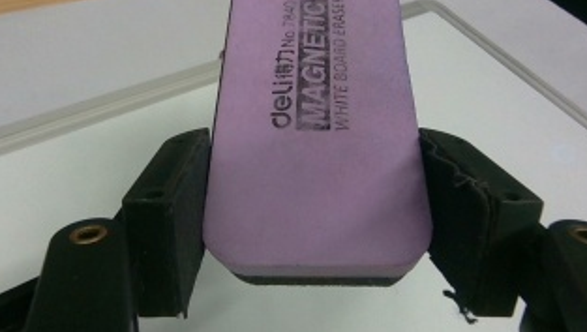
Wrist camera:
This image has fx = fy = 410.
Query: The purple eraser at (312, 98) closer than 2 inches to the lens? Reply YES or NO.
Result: NO.
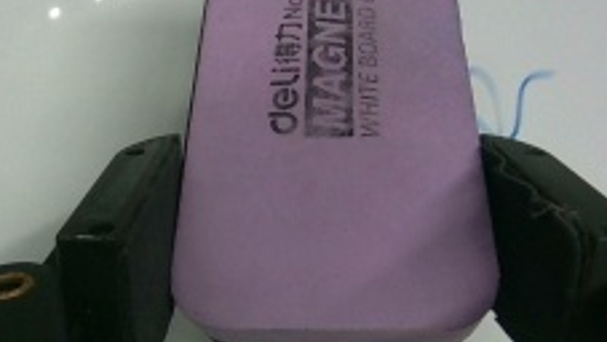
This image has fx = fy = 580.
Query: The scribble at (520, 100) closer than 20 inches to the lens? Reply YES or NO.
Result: YES.
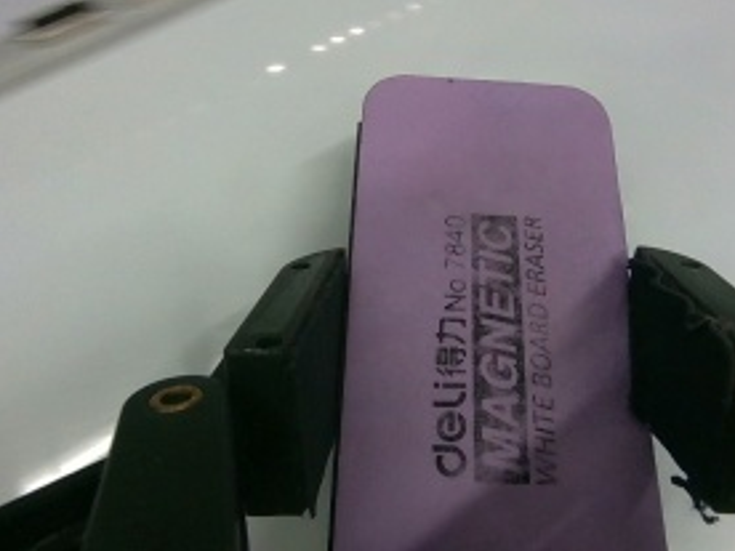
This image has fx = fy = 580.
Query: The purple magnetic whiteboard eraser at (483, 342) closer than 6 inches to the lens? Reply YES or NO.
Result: YES.
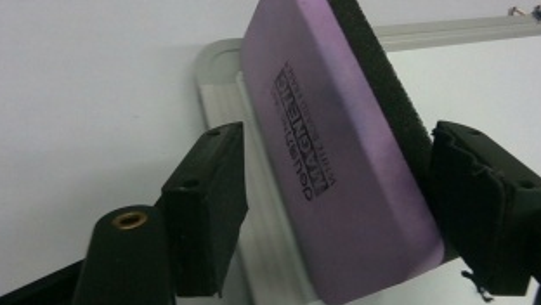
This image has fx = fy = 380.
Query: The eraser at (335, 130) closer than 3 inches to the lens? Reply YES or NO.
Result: NO.
